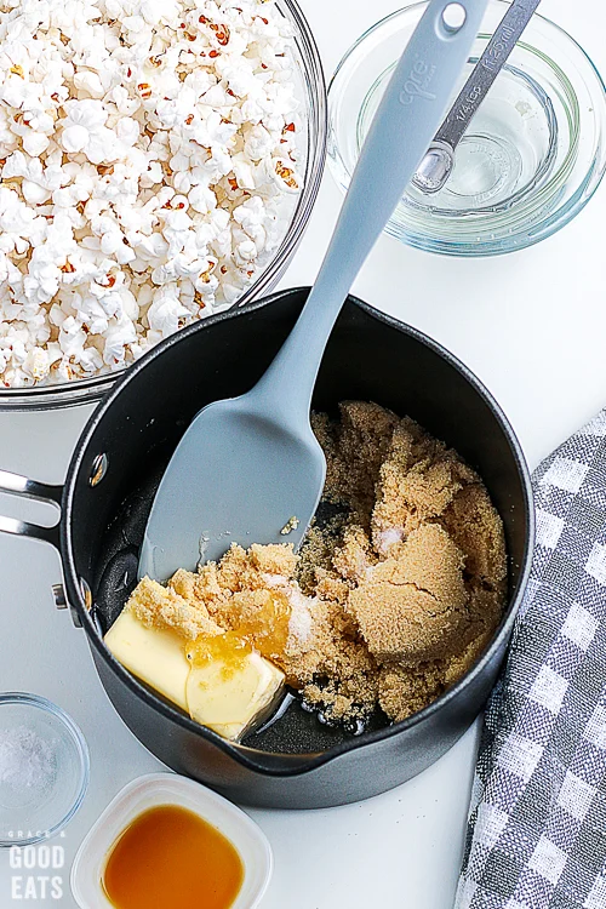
> does the butter pat located at (194, 681) exceed 20 inches in distance from the camera
Yes
> In three-dimensional space, how far apart are the pile of brown sugar located at (364, 576) and the spot at pixel (519, 146)? Roughly is fine.
8 inches
> Of the spatula head and the saucepan rim located at (183, 720), which sits deeper in the scene?
The spatula head
> Tell me how far it is between the butter pat located at (194, 681) and the spatula head located at (232, 487). Roughly is fine.
3 inches
